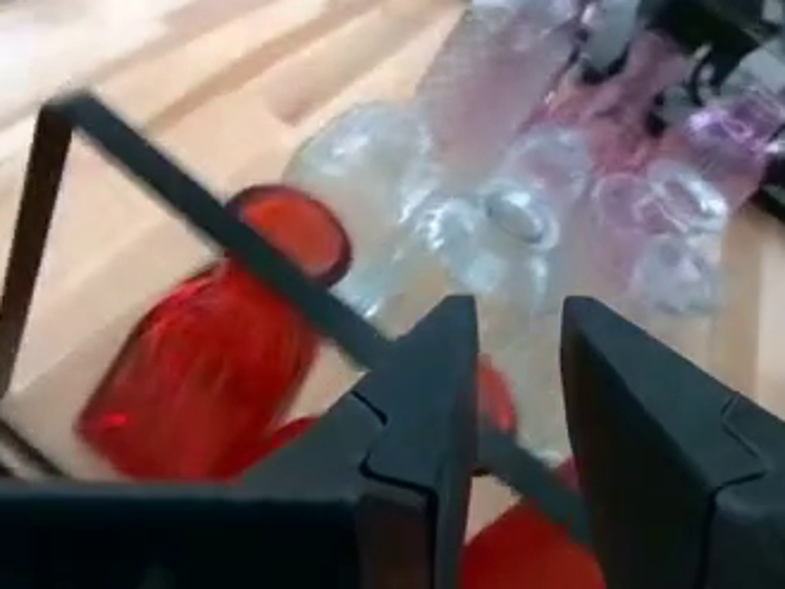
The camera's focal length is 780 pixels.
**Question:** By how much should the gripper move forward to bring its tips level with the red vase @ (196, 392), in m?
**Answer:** approximately 0.099 metres

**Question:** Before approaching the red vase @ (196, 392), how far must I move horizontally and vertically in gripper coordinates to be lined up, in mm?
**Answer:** left: 88 millimetres, then down: 77 millimetres

